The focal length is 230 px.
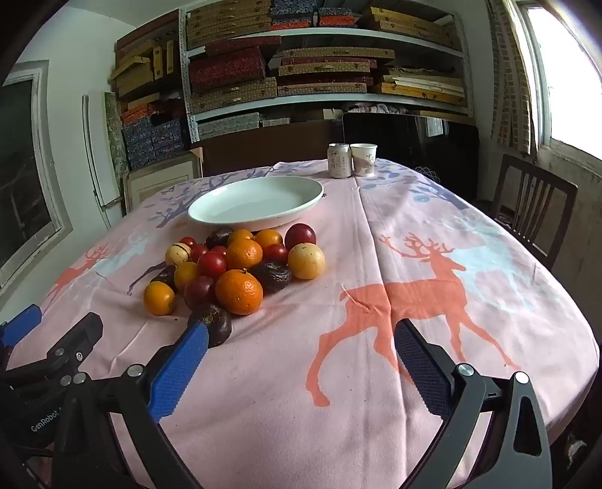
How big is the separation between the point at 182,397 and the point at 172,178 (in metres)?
1.46

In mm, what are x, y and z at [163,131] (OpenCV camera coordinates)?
(-955, -857, 1215)

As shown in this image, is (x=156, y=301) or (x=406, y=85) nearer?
(x=156, y=301)

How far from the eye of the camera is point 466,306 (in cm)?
18.2

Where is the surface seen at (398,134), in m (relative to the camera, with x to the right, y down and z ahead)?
(0.559, -0.712, 1.133)

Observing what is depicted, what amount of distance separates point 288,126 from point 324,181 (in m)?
0.86

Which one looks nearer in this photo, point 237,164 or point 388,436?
point 388,436

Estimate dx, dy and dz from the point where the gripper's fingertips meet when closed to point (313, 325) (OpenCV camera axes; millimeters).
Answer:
(9, 23, 62)

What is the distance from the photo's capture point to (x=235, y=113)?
1205 mm

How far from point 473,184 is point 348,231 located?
1.51 metres

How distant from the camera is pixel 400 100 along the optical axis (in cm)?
112.1

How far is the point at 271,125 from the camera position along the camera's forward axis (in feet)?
4.08

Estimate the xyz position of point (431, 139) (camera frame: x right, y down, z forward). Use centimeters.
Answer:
(79.2, -71.8, 113.0)

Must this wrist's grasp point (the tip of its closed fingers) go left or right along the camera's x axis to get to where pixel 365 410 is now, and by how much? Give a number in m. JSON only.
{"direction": "right", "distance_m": 0.039}

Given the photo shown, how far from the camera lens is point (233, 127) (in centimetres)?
123.3

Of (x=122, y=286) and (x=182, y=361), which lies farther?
(x=122, y=286)

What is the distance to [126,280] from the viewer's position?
28.0 centimetres

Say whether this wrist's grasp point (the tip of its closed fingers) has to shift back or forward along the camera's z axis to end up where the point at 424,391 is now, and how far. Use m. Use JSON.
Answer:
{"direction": "back", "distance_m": 0.059}

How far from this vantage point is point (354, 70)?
3.290 feet

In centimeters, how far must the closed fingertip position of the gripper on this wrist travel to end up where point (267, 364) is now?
6.2

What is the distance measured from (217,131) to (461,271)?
58.17 inches

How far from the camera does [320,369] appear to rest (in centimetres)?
15.3

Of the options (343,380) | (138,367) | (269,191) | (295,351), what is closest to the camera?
(138,367)

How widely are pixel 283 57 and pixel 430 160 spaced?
1118 mm

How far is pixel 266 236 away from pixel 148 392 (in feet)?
0.79

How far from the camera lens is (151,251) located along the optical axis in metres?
0.35

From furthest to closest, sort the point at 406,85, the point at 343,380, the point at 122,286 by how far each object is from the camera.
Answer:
the point at 406,85, the point at 122,286, the point at 343,380
